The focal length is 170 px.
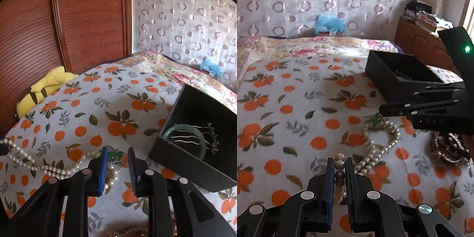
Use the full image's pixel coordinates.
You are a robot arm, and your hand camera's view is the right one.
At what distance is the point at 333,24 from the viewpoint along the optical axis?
1817mm

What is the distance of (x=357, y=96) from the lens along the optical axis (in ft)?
0.990

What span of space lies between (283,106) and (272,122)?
0.037m

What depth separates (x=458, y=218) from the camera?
6.42 inches

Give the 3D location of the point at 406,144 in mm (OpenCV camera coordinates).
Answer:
(78, 38, 243)

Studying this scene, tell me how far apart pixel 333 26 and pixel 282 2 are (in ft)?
2.338

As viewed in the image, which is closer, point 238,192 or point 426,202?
point 238,192

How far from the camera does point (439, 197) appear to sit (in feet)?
0.608

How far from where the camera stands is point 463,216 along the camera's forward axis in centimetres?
16.6

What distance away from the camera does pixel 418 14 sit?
5.583 feet

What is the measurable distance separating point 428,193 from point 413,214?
148 millimetres

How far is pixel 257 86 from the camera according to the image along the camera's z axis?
272 mm

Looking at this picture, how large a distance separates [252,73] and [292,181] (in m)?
0.266

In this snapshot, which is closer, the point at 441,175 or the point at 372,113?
the point at 441,175

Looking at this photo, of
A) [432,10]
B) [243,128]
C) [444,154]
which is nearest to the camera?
[243,128]

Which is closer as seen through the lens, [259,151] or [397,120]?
[259,151]

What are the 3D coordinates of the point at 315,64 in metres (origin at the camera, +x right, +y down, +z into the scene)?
(-0.090, -0.125, 0.364)

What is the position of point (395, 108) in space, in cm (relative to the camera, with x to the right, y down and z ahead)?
(5.5, -1.4, 22.4)

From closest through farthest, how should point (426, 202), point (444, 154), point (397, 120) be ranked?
point (426, 202), point (444, 154), point (397, 120)

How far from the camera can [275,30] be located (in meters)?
1.668

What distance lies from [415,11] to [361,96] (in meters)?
2.154

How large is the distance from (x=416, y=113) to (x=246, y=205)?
0.212m

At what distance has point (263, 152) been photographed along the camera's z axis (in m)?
0.182
